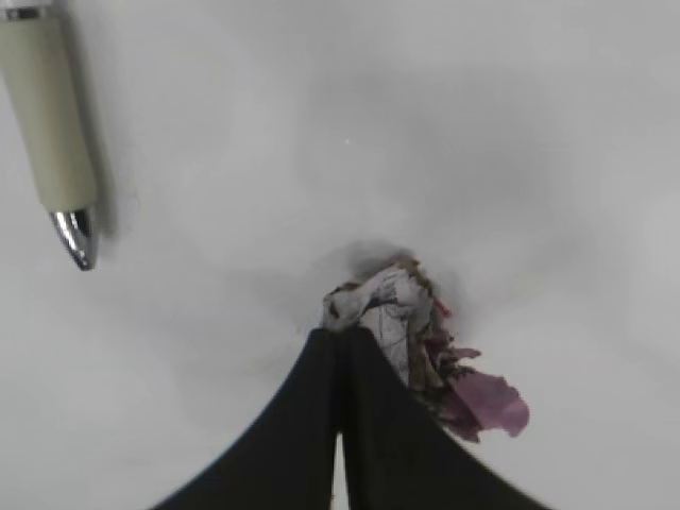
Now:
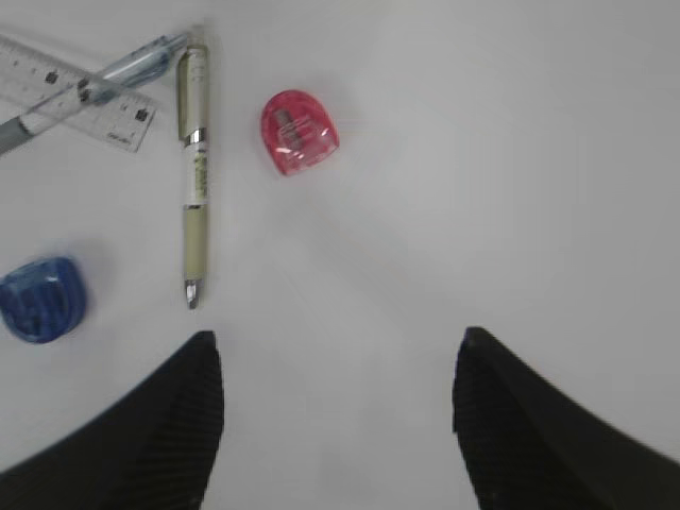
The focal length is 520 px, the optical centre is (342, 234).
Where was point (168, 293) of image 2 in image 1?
[28, 229]
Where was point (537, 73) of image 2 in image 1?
out of view
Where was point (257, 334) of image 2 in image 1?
[246, 304]
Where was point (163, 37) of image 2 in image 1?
out of view
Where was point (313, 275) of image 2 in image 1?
[366, 178]
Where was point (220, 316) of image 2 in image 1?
[158, 272]
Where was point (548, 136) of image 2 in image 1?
out of view
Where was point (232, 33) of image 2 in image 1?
out of view
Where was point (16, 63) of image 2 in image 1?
out of view
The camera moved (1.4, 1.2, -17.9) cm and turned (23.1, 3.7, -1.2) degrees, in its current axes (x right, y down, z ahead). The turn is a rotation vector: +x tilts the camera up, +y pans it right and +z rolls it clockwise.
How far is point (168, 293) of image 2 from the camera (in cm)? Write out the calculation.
Match in image 1: (28, 229)
Lens distortion: small
Corrected for the turn = (28, 229) rotated by (-23.1, -3.7, 1.2) degrees = (-51, 447)
Disparity in x = -51 − 168 = -219 px
Pixels from centre = -51 − 342 = -393 px
Depth = (focal length × move right − pixels from centre × move ahead) ÷ disparity = (520 × 1.4 − (-393) × (-17.9)) ÷ (-219) = (728 − 7034.7) ÷ (-219) = -6306.7 ÷ (-219) = 28.8 cm
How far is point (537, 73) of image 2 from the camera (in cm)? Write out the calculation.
Match in image 1: out of view, so can't triangulate
Depth by eye ≈ 30.3 cm
